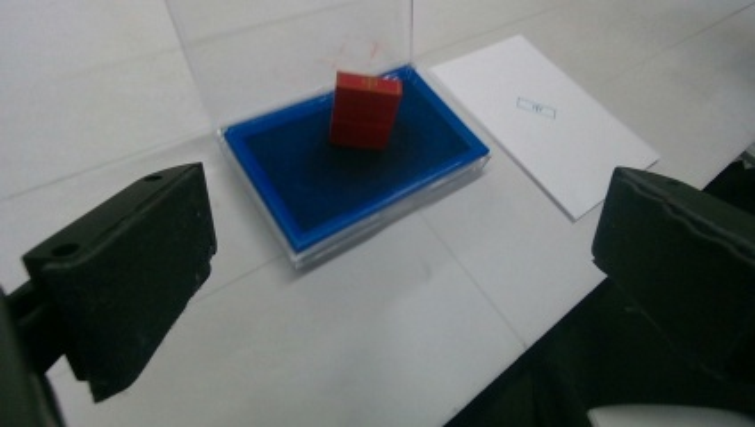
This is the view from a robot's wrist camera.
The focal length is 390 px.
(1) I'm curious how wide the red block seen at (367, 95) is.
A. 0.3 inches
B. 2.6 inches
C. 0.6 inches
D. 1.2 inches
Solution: D
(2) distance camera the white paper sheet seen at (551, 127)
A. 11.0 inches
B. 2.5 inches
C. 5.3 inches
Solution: A
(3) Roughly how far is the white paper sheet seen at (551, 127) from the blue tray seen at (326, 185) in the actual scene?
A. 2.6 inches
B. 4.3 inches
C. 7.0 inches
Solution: C
